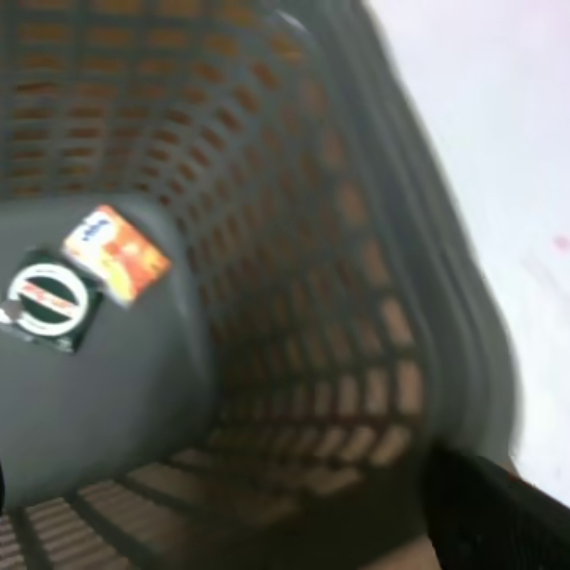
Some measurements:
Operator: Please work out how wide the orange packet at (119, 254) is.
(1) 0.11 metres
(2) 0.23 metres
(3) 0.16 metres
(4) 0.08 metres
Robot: 4
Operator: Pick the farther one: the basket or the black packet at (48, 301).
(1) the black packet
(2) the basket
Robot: 1
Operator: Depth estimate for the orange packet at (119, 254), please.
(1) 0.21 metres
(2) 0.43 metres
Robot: 2
